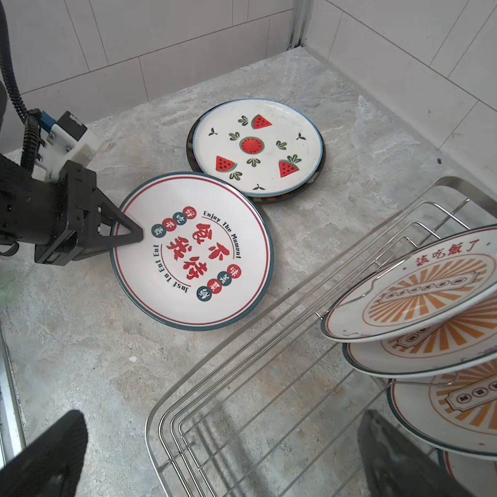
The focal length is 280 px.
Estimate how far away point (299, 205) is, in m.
0.431
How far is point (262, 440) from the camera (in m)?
0.295
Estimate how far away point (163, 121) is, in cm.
51.7
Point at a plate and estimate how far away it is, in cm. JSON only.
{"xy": [194, 275], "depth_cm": 36.3}
